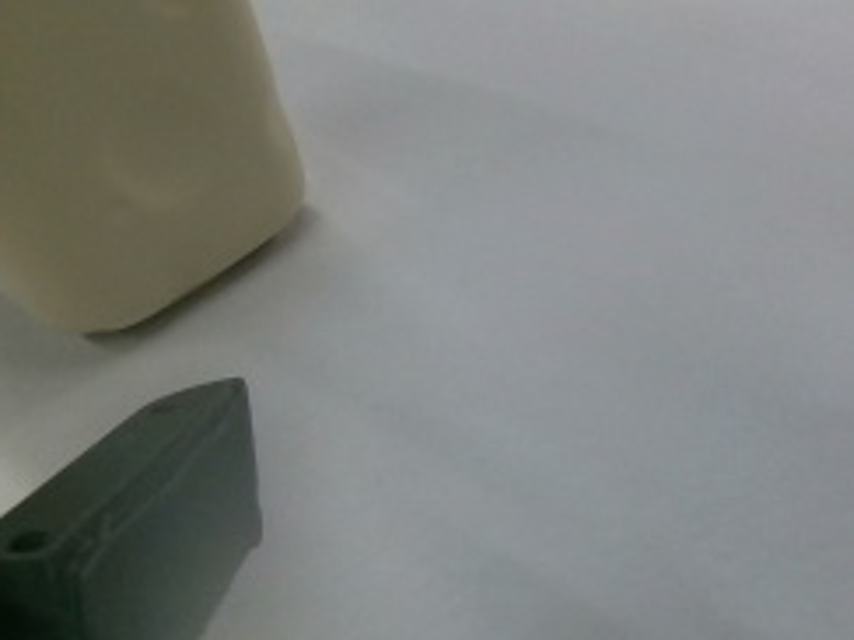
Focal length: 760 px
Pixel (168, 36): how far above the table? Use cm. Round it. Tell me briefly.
It's 7cm up.
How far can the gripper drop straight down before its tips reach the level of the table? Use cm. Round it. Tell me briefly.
I'd estimate 4cm.
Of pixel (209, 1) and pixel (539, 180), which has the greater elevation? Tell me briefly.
It's pixel (209, 1).
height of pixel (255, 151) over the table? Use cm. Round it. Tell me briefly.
It's 3cm up.
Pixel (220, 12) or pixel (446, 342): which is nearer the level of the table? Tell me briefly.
Pixel (446, 342) is lower.
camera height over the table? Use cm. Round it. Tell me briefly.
It's 13cm up.
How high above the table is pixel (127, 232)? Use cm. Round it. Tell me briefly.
Its height is 3cm.
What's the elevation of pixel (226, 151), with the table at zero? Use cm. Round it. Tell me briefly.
Its height is 4cm.
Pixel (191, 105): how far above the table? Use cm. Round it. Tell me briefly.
Its height is 5cm.
